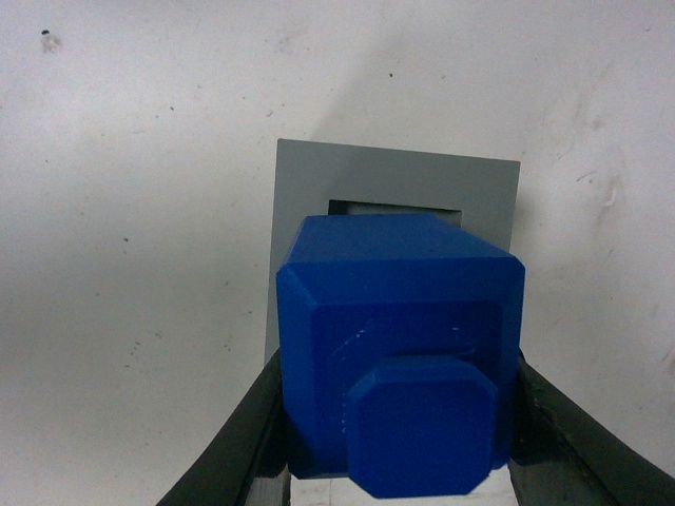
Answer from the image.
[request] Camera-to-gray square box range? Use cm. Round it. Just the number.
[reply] 16
